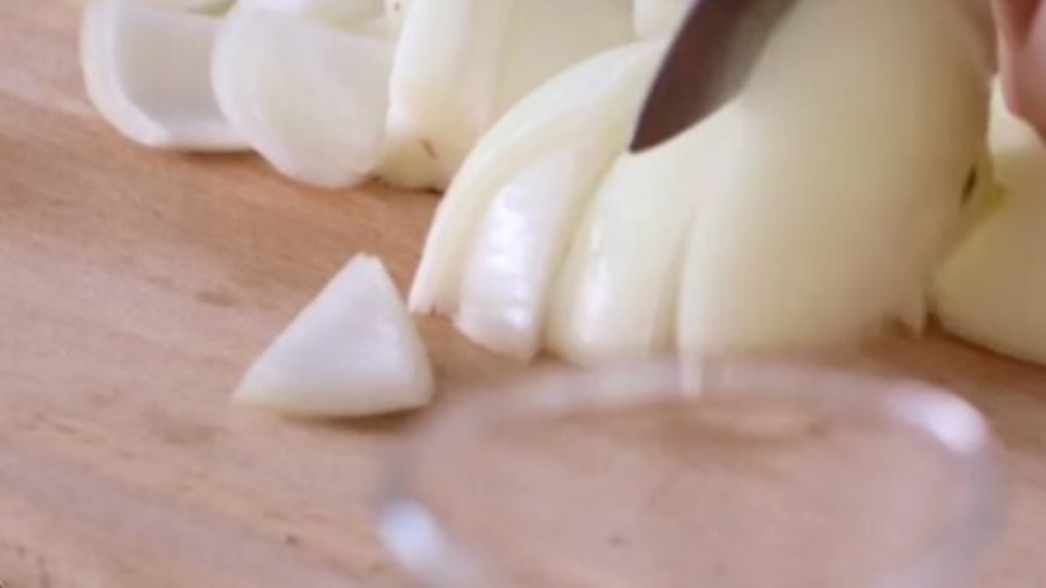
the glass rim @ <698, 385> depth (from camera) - 44.3 cm.
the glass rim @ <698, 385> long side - 7.9 cm.
